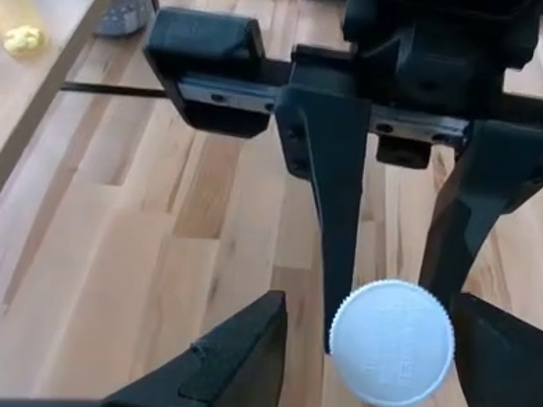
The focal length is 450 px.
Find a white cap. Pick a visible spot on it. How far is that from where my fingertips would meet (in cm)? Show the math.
Where the fingertips would meet: pixel (378, 314), depth ≈ 11.0 cm
White cap: pixel (390, 342), depth ≈ 9.4 cm
Forward = object depth − fingertip depth = 9.4 − 11.0 = -1.6 cm
Right of the fingertips ≈ 0.1 cm
Down from the fingertips ≈ 0.3 cm
Distance = √(forward² + right² + down²) = √((-1.6)² + 0.1² + 0.3²) = 1.6 cm
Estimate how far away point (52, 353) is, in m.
0.297
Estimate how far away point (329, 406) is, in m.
0.294
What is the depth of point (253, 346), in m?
0.075
